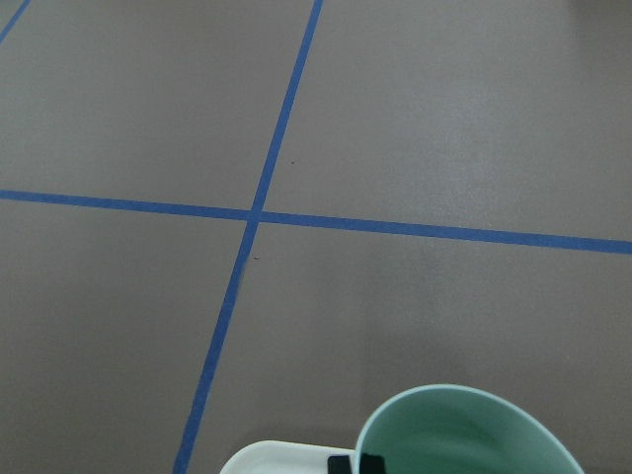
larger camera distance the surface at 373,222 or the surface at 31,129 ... surface at 31,129
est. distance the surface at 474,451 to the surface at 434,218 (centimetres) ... 19.8
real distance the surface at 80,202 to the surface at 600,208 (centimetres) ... 44.1
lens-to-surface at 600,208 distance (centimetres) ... 34.3
